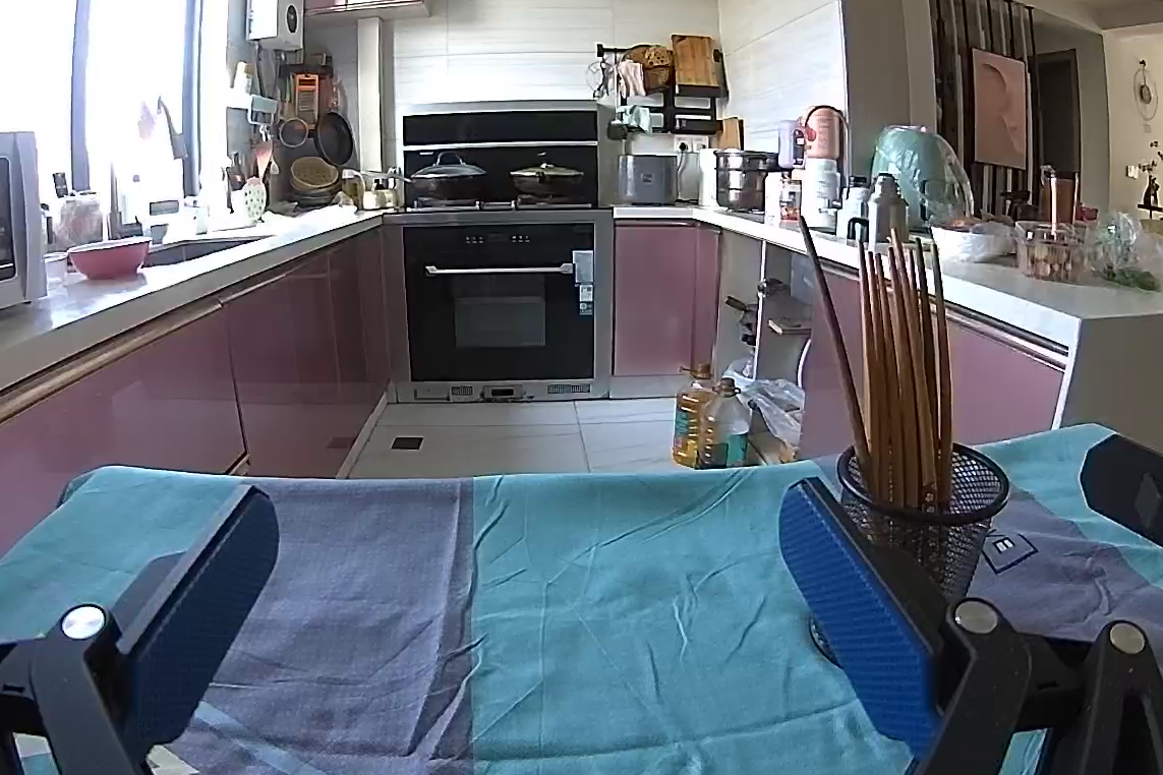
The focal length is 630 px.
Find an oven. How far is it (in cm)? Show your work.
Pixel: (503, 305)
Opposite edges: (388, 306), (610, 303)
Size in the image = √((610 - 388)² + (306 - 303)²) = 222 px
Physical size ≈ 89.2 cm
Distance from the camera = focal length · physical size / size in the image = 630 · 89.2 / 222 = 253.1 cm
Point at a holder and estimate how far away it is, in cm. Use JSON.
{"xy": [925, 519], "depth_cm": 20.9}
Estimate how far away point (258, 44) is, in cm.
227.0
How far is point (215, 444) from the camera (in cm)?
100.2
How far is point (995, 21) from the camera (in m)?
2.763
